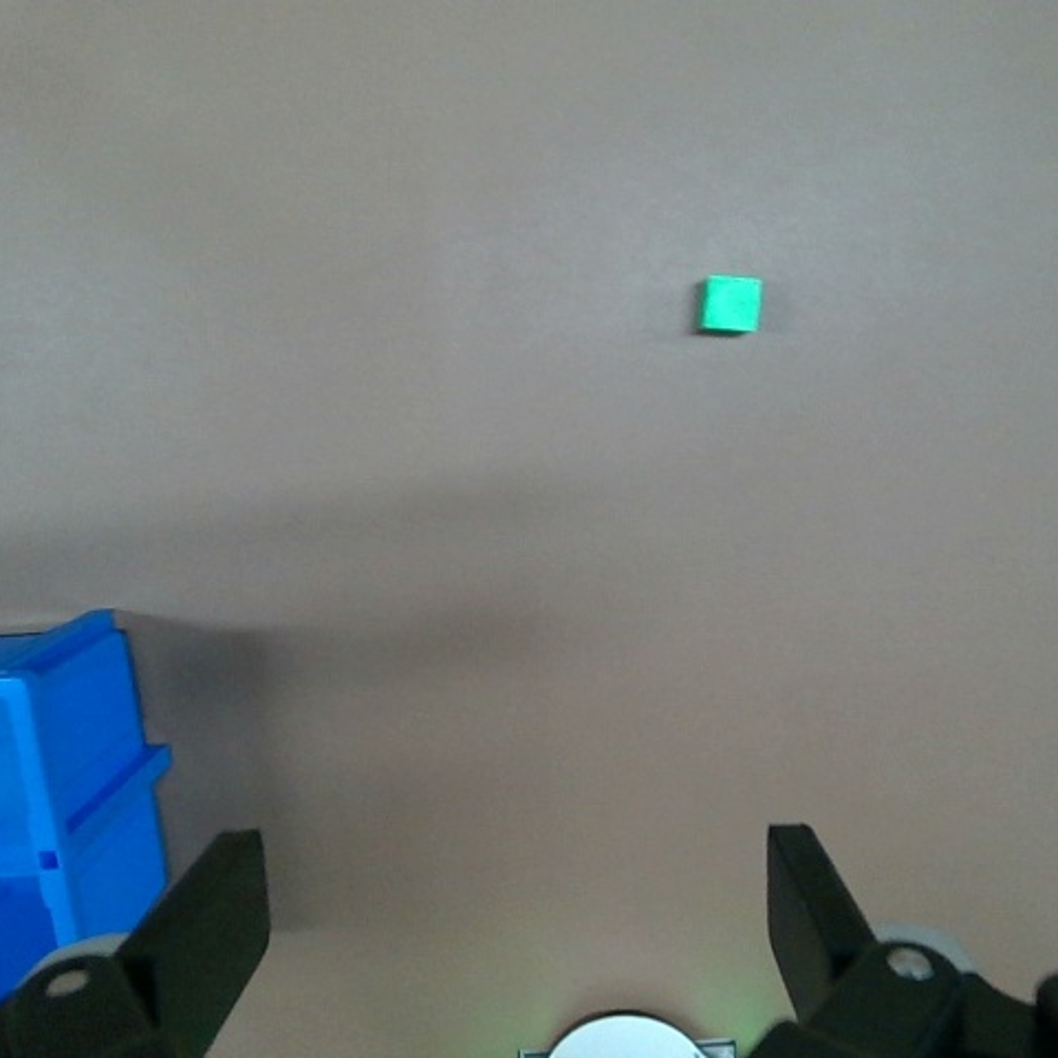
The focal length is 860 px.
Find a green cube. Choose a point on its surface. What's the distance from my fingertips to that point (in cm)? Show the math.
Where the fingertips would meet: pixel (518, 843), depth: about 16.4 cm
Green cube: pixel (732, 298), depth: about 57.8 cm
Ahead = object depth - fingertip depth = 57.8 - 16.4 = 41.4 cm
Right of the fingertips: about 11.8 cm
Down from the fingertips: about -21.8 cm
Distance = sqrt(ahead^2 + right^2 + down^2) = sqrt(41.4^2 + 11.8^2 + (-21.8)^2) = 48.3 cm
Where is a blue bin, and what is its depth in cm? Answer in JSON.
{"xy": [12, 832], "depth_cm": 71.0}
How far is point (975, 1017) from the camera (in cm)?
9.9
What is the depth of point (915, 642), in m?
0.655
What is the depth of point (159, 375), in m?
0.629
